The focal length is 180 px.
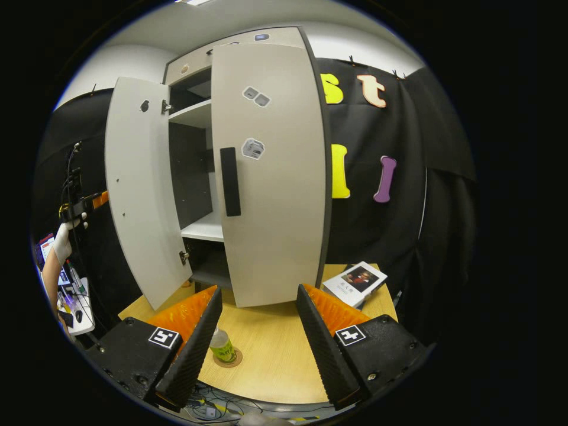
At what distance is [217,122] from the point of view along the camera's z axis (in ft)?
1.17

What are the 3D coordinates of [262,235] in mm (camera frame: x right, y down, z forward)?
(-53, 65, 452)

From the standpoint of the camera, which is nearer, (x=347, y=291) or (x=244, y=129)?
(x=244, y=129)

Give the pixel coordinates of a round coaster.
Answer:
(236, 361)

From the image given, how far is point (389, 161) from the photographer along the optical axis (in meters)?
0.83

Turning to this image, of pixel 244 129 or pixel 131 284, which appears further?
pixel 131 284

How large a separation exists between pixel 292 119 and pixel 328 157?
0.13 metres

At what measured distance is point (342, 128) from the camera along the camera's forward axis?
831 millimetres

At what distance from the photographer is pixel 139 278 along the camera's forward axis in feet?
1.22

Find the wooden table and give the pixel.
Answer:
(282, 361)

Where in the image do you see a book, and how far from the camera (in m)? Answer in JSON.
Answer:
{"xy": [355, 283], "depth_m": 0.571}

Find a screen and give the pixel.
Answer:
[48,248]

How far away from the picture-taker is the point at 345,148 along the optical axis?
0.86 metres

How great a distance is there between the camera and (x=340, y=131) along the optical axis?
840 millimetres

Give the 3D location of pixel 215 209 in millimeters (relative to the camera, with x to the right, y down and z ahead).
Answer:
(-327, -24, 817)

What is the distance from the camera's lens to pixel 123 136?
286mm

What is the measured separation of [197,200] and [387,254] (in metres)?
1.14

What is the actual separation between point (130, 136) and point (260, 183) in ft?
1.41

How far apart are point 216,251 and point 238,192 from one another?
21.08 inches

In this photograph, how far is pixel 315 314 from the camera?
0.317 ft

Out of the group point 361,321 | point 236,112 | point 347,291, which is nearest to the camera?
point 361,321
